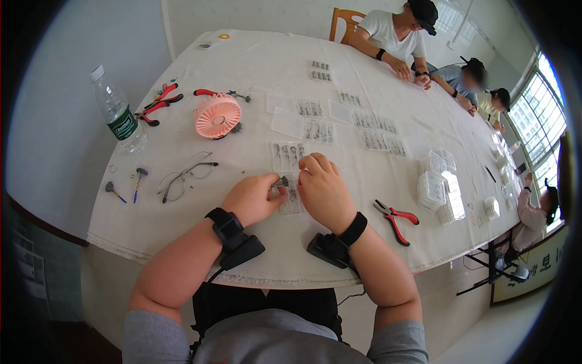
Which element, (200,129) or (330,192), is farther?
(200,129)

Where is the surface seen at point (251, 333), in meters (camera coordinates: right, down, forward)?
(-0.067, 0.276, 0.239)

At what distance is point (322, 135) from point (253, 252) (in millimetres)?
283

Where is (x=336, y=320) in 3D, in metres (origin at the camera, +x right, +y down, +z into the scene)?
(0.134, 0.402, 0.399)

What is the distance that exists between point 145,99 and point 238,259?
0.519 meters

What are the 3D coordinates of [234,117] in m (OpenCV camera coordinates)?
(-0.103, -0.112, 0.324)

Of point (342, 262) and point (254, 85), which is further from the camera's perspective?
point (254, 85)

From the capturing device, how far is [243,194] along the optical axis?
0.249 m

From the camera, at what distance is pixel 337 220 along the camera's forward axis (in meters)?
0.251

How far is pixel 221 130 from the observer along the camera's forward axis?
1.079 ft

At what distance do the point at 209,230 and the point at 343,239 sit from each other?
0.186 metres

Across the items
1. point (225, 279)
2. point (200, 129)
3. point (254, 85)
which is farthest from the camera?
point (254, 85)

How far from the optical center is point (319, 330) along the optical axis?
0.345 metres

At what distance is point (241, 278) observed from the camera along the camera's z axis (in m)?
0.254

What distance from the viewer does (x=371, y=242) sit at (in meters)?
0.233

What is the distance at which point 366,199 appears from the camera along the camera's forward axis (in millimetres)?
353

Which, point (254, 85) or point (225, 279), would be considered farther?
point (254, 85)

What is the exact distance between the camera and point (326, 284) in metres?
0.267

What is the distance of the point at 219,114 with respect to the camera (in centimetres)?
29.5

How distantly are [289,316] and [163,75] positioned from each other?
0.815 metres

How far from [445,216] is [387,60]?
0.743m

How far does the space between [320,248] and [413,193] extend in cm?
28.3

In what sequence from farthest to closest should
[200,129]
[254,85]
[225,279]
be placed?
[254,85], [200,129], [225,279]
